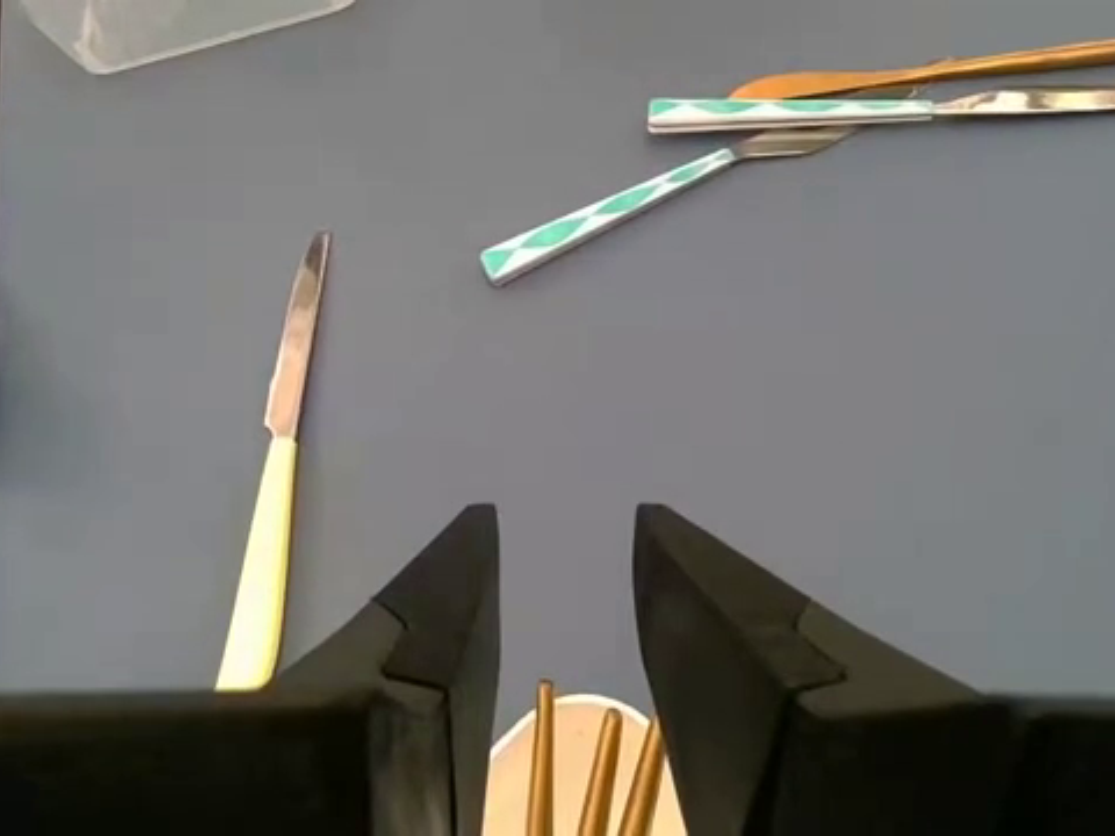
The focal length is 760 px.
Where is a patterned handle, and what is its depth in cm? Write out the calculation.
Pixel: (537, 244)
Endpoints: (487, 270), (728, 150)
Size in the image = sqrt((728 - 487)^2 + (270 - 150)^2) = 269 px
Actual size: about 11.9 cm
Depth = focal length * actual size / size in the image = 760 * 11.9 / 269 = 33.6 cm
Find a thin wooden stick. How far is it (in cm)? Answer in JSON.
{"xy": [605, 765], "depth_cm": 19.6}
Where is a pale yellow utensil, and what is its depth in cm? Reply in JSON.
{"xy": [254, 639], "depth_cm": 29.1}
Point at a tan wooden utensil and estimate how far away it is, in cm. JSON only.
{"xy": [795, 84], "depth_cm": 34.1}
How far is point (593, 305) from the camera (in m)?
0.33
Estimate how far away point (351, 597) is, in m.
0.30
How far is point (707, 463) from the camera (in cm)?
29.3
